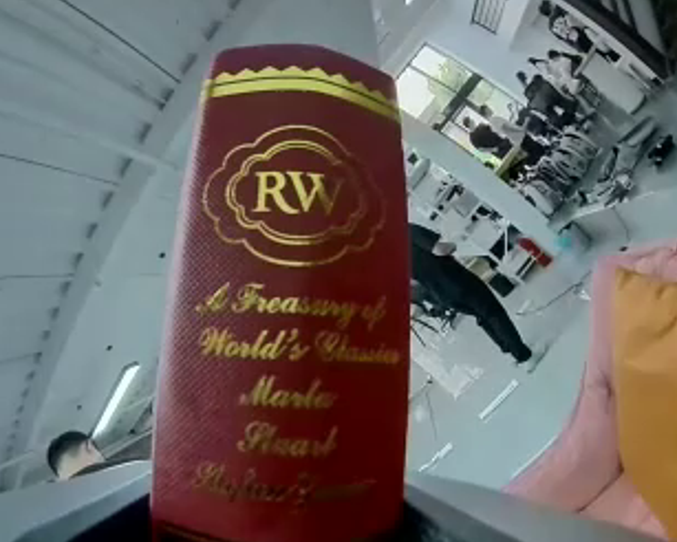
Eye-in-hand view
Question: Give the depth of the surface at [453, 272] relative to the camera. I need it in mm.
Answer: 2487

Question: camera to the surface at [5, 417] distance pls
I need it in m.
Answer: 1.874

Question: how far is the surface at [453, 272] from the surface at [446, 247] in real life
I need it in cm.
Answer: 18.8

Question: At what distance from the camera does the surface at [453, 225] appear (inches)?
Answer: 162.6

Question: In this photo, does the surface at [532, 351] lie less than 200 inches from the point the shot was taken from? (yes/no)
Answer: Yes

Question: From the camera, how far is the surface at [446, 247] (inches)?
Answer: 99.0

